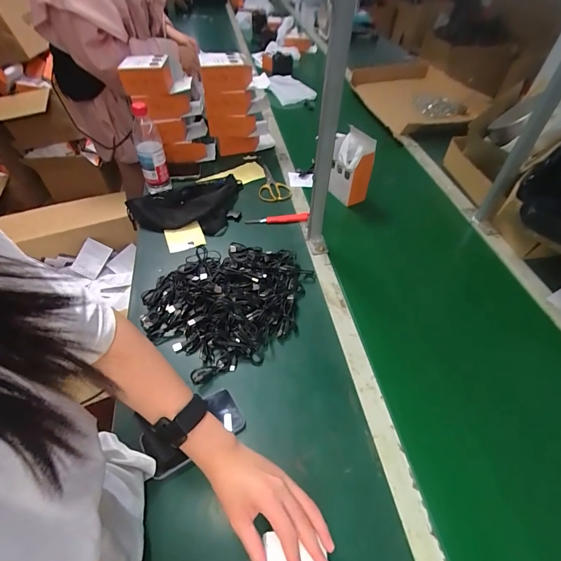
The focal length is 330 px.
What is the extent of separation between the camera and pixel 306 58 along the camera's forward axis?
63.45 inches

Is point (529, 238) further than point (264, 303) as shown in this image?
Yes

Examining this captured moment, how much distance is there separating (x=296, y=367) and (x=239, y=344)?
0.364ft

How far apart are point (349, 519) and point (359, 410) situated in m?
0.15

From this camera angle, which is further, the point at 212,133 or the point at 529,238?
the point at 212,133

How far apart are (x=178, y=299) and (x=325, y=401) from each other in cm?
33.7

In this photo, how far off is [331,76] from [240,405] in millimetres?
603

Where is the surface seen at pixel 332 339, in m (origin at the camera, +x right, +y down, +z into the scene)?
(0.098, 0.112, 0.626)

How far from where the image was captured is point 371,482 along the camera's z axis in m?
0.48

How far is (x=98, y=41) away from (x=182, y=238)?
0.54 m

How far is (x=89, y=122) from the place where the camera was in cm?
115.0

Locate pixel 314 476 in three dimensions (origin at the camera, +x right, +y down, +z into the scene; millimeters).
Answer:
(49, 286, 486)

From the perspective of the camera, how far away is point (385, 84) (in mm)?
1464

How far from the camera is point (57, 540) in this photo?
249 mm

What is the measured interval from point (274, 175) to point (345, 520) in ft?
2.87

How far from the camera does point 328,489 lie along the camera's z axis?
0.48 m

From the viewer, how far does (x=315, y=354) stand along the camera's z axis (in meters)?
0.61

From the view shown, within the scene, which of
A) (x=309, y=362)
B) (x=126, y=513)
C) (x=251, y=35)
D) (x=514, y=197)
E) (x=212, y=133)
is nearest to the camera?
(x=126, y=513)

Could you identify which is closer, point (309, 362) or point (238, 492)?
point (238, 492)

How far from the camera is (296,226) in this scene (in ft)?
2.78

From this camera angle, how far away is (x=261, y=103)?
1039 mm

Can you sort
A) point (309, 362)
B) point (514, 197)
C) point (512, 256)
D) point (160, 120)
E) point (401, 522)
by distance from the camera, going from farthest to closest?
1. point (160, 120)
2. point (512, 256)
3. point (514, 197)
4. point (309, 362)
5. point (401, 522)

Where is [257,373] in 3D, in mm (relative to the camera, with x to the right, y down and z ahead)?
(-40, 164, 585)
